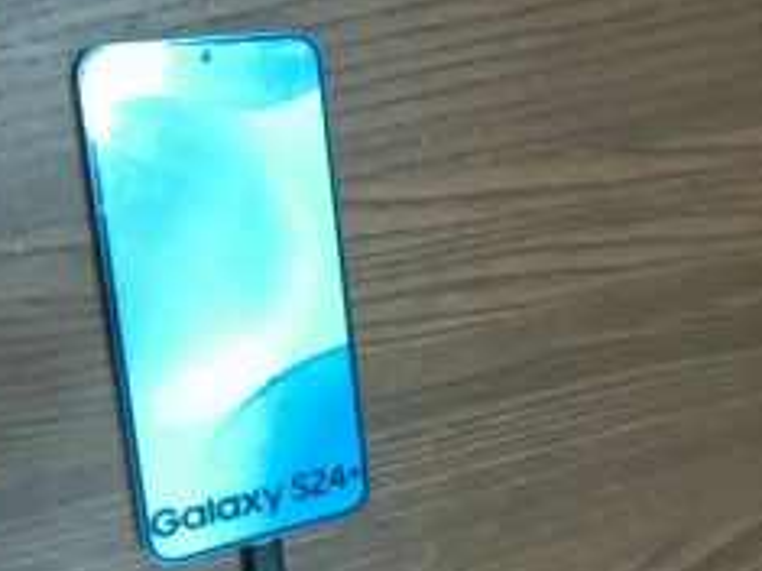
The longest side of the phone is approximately 16 centimeters.
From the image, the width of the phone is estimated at 7 centimeters.
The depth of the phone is 32 centimeters.
